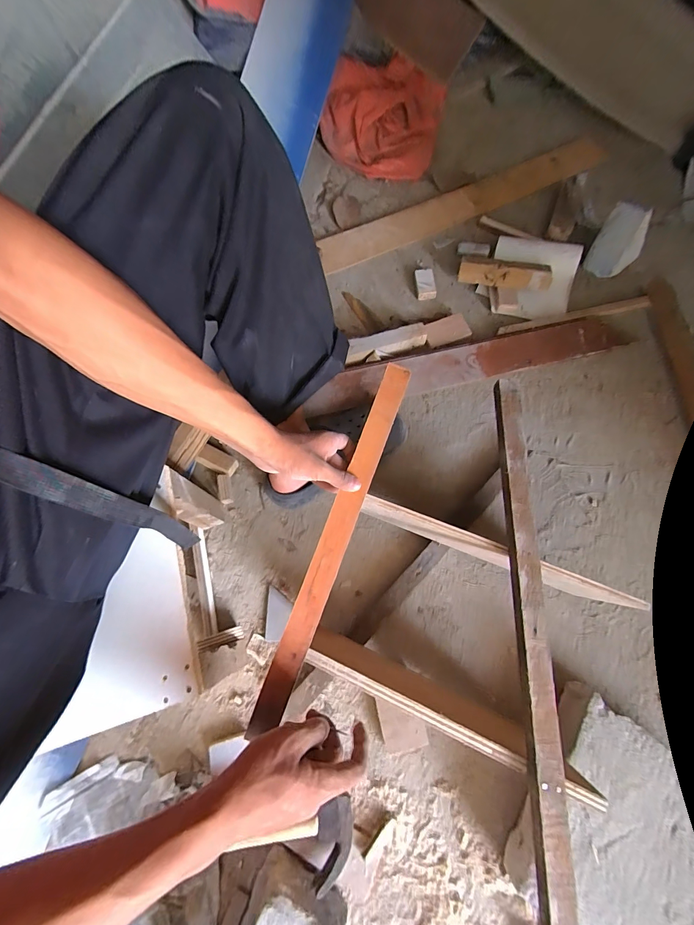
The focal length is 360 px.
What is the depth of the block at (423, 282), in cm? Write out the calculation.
Edges: (421, 268), (426, 301)
True size ≈ 7.6 cm
Apparent size = √((426 - 421)² + (301 - 268)²) = 33 px
Depth = focal length · true size / apparent size = 360 · 7.6 / 33 = 82.9 cm
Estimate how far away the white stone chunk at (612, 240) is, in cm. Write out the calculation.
Edges: (639, 206), (599, 278)
True size ≈ 17.7 cm
Apparent size = √((639 - 599)² + (278 - 206)²) = 82 px
Depth = focal length · true size / apparent size = 360 · 17.7 / 82 = 77.7 cm
